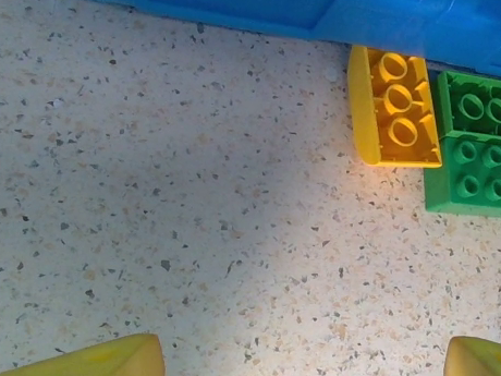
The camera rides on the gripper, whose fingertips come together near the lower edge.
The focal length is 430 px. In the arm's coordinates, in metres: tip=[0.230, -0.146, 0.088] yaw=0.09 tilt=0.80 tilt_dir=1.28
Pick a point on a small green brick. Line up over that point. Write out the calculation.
Small green brick: pixel (483, 179)
Spot straight below the gripper: (233, 339)
Gap right in the image ~ 0.110 m
Gap up in the image ~ 0.070 m
Image right, in the arm's axes = (cos(yaw), sin(yaw)) = (cos(0.09), sin(0.09)) = (0.996, 0.090)
Image up, in the arm's axes = (-sin(yaw), cos(yaw)) = (-0.090, 0.996)
Move = gap right * image right + gap up * image up = 0.110 * (0.996, 0.090) + 0.070 * (-0.090, 0.996) = (0.103, 0.080) m
New position = tip + move = (0.230, -0.146) + (0.103, 0.080) = (0.333, -0.066) m
Distance to move = sqrt(0.103**2 + 0.080**2) = 0.130 m
Already lined up (within 0.02 m)? 0.130 >= 0.02, so no
